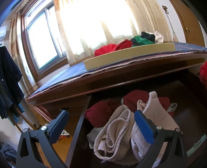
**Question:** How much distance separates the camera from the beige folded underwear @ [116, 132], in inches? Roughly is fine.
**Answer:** 4 in

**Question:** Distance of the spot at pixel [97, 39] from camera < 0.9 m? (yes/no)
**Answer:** Yes

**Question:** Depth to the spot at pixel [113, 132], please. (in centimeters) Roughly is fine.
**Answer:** 11 cm

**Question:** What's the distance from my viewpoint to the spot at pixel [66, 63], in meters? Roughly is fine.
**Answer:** 0.80 m

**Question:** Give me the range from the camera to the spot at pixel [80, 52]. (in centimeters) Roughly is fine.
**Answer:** 70 cm

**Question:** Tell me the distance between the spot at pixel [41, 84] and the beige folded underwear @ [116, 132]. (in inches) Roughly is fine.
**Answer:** 53 in

